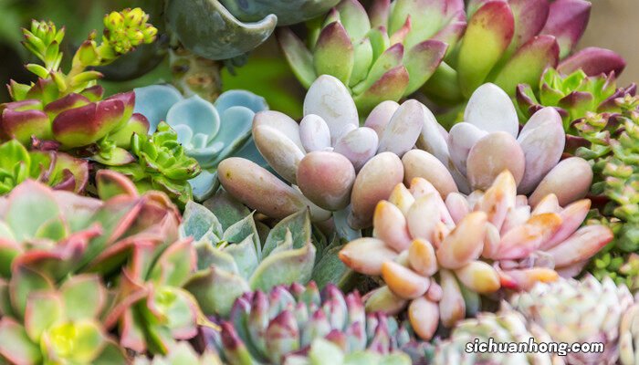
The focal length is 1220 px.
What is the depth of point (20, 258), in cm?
31.3
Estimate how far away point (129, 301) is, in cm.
32.1
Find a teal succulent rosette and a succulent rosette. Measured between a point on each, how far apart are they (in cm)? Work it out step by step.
Teal succulent rosette: pixel (204, 127), depth ≈ 45.4 cm
Succulent rosette: pixel (467, 247), depth ≈ 35.1 cm
Offset in the image plane ≈ 9.4 cm
Depth offset = 45.4 − 35.1 = 10.3 cm
Distance = √(offset in the image plane² + depth offset²) = √(9.4² + 10.3²) = 13.9 cm
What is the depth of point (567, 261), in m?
0.38
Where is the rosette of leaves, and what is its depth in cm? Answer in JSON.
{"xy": [244, 254], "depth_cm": 38.1}
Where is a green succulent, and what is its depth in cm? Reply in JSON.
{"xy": [162, 164], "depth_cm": 40.7}
